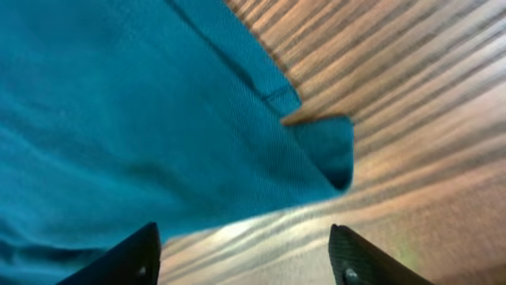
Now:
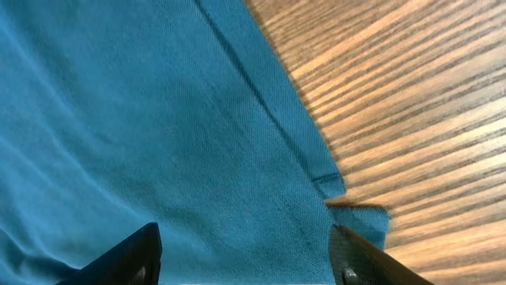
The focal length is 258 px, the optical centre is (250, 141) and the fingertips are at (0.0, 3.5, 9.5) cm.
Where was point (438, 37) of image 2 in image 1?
out of view
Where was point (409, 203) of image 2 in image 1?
[372, 103]
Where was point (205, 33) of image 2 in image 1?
out of view
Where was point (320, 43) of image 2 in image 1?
out of view
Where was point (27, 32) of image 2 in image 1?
out of view
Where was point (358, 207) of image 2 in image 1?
[319, 121]
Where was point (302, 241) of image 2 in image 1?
[263, 166]
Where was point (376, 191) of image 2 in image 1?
[335, 97]
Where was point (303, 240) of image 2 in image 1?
[264, 165]
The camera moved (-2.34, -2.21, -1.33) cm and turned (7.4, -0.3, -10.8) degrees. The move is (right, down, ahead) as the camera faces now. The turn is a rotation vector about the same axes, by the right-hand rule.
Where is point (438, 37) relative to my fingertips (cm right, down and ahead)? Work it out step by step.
Match in image 1: out of view, so can't triangulate
Depth by eye: about 10.1 cm
Right of the camera = (x - centre x) * depth / focal length = (438 - 250) * 10.1 / 258 = 7.4 cm
Down from the camera = (y - centre y) * depth / focal length = (37 - 141) * 10.1 / 258 = -4.1 cm
From the fingertips = (right, down, depth) - fingertips = (7.4, -4.1, 10.1) - (0.0, 3.5, 9.5) = (7.4, -7.6, 0.6) cm
Would closing now pinch that exact spot? no
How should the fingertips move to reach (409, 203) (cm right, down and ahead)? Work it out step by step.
Match in image 1: (372, 103)
Lens distortion: small
Corrected for the turn = (372, 103) rotated by (-7.4, 0.3, 10.8) degrees = (375, 160)
Disparity in y = 160 - 203 = -43 px
Pixels from centre = 160 - 141 = 19 px
Depth = (focal length * move down - pixels from centre * move ahead) / disparity = (258 * (-2.21) - 19 * (-1.33)) / (-43) = (-570.18 - (-25.27)) / (-43) = -544.91 / (-43) = 12.7 cm
Right of the camera = (x - centre x) * depth / focal length = (409 - 250) * 12.7 / 258 = 7.8 cm
Down from the camera = (y - centre y) * depth / focal length = (203 - 141) * 12.7 / 258 = 3.1 cm
From the fingertips = (right, down, depth) - fingertips = (7.8, 3.1, 12.7) - (0.0, 3.5, 9.5) = (7.8, -0.4, 3.2) cm
Would closing now pinch that exact spot? no
